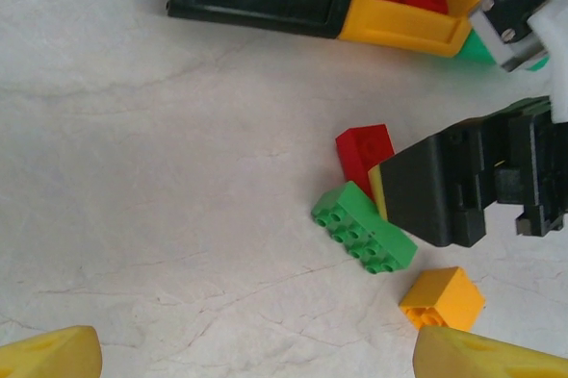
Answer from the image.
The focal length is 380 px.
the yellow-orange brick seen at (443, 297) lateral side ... right
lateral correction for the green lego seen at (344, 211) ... right
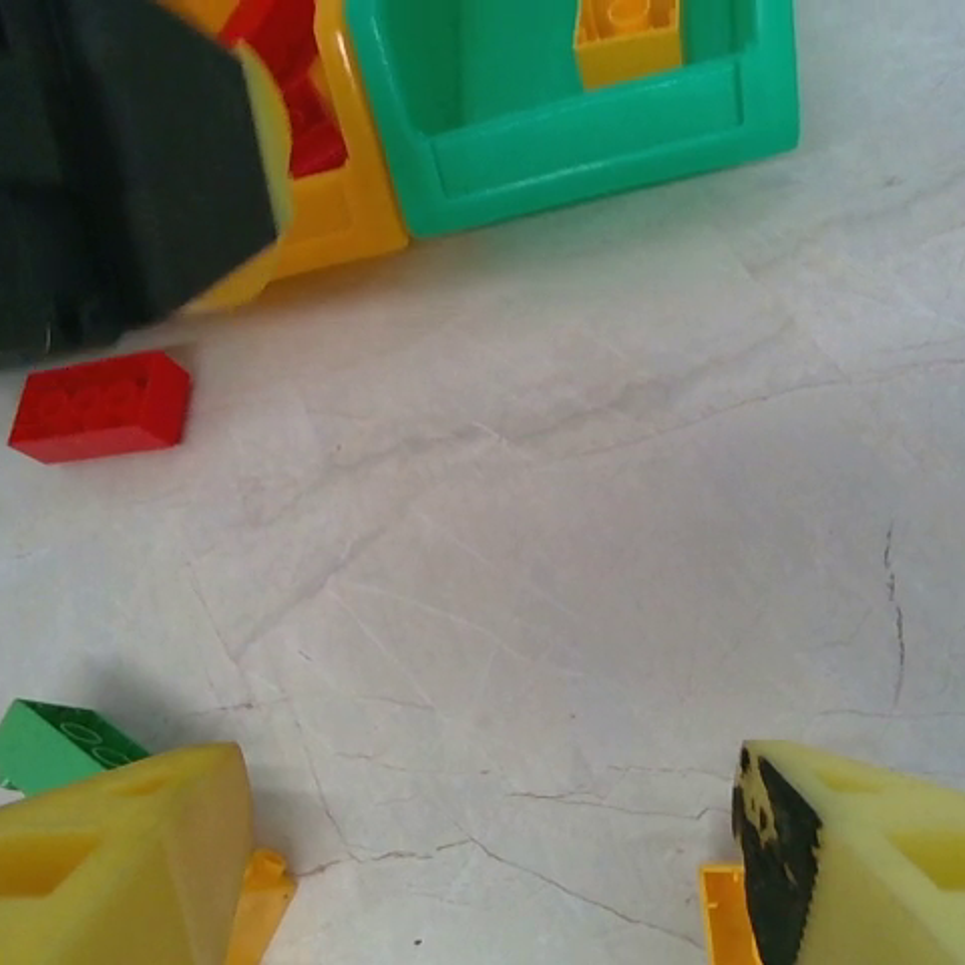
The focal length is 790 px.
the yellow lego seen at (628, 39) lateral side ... right
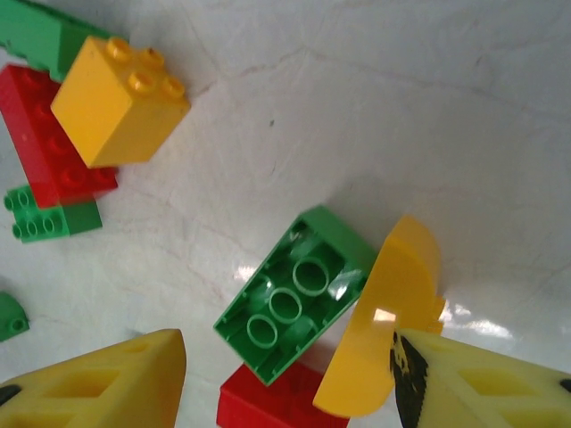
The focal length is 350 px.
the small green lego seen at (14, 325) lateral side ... left
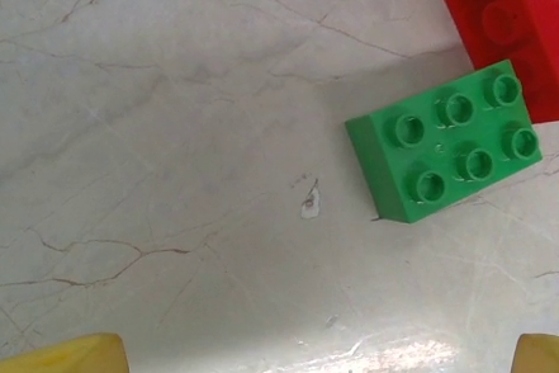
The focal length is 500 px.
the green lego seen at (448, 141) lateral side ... right
